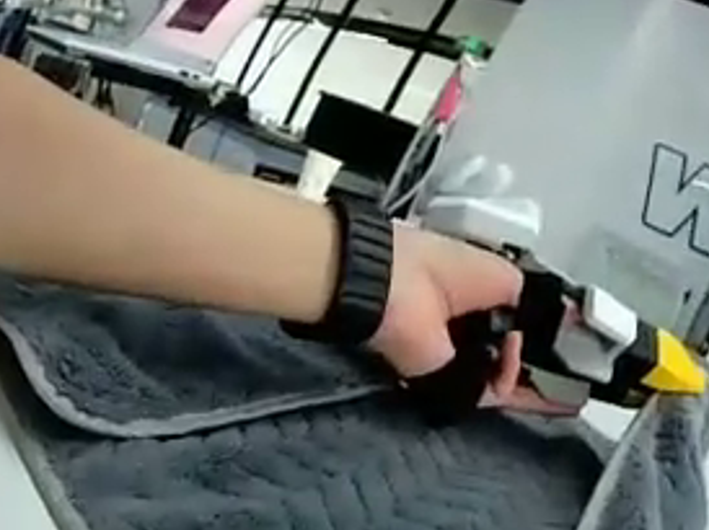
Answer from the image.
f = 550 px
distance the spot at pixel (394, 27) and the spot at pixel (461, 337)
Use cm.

445.4 centimeters

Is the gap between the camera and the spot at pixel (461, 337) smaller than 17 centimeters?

No

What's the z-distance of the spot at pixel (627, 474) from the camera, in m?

0.201 meters

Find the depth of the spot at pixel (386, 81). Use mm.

4185 millimeters

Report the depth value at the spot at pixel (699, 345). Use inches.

82.5 inches

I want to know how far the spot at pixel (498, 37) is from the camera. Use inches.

144.6 inches

